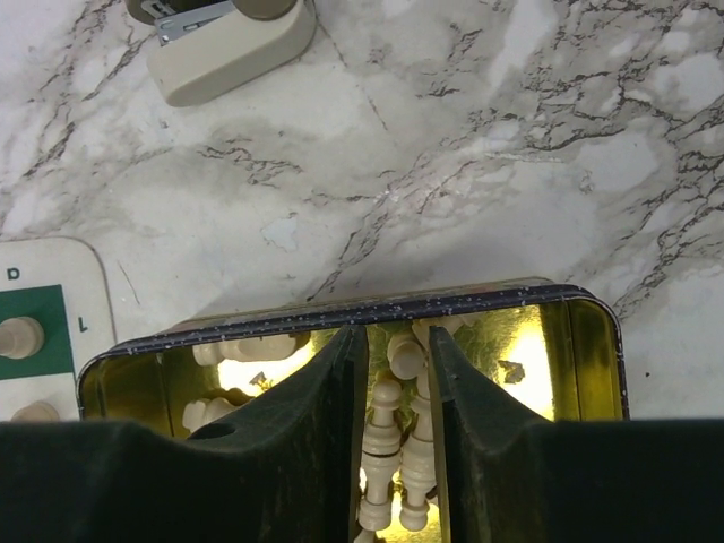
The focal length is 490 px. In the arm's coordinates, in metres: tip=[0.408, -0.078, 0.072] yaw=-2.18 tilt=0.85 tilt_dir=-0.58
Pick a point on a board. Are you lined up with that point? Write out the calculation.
Board: at (35, 277)
Spot straight below the gripper: (404, 318)
Gap right in the image ≈ -0.155 m
Gap up in the image ≈ 0.018 m
Image right, in the arm's axes = (cos(yaw), sin(yaw)) = (cos(-2.18), sin(-2.18)) = (-0.572, -0.820)
Image up, in the arm's axes = (-sin(yaw), cos(yaw)) = (0.820, -0.572)
Move = gap right × image right + gap up × image up = -0.155 × (-0.572, -0.820) + 0.018 × (0.820, -0.572) = (0.103, 0.117) m
Goal = tip + move = (0.408, -0.078) + (0.103, 0.117) = (0.511, 0.039) m
Length of the move = √(0.103² + 0.117²) = 0.156 m
Lined up (within 0.02 m)? 0.156 ≥ 0.02, so no
